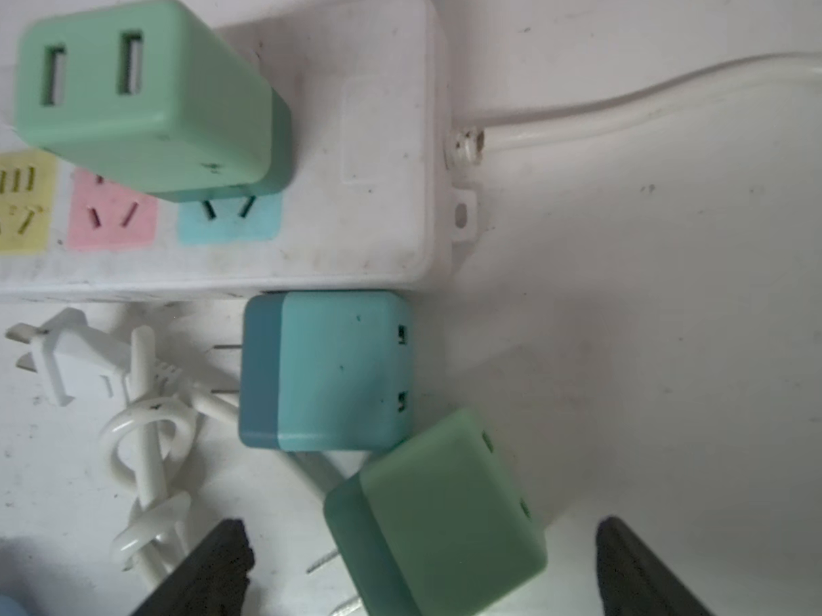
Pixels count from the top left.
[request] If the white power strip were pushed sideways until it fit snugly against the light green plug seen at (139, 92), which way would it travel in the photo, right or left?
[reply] left
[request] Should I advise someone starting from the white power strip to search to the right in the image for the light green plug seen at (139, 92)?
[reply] no
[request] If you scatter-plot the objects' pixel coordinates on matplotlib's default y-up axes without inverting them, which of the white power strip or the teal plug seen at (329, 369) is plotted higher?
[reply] the teal plug
